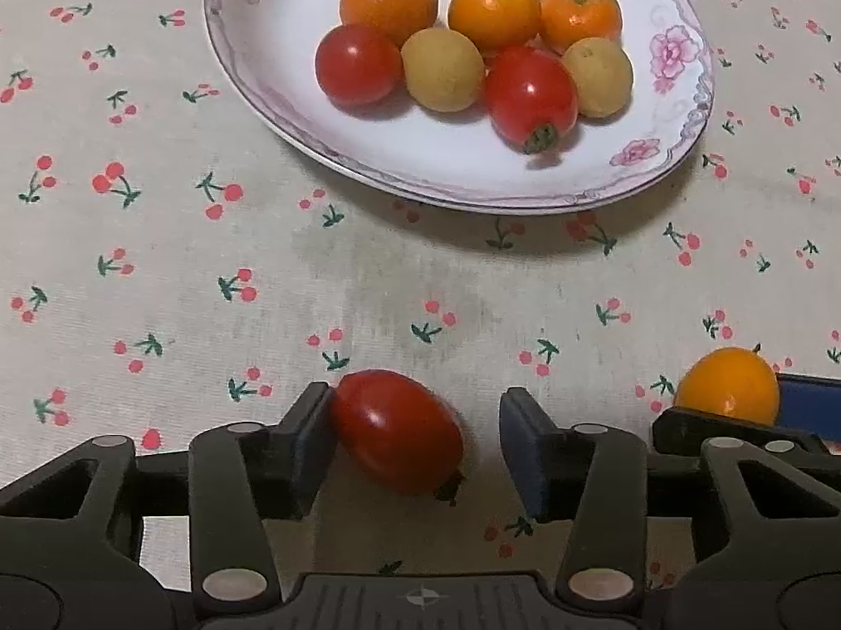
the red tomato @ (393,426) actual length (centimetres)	4
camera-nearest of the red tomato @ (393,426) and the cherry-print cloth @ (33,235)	red tomato
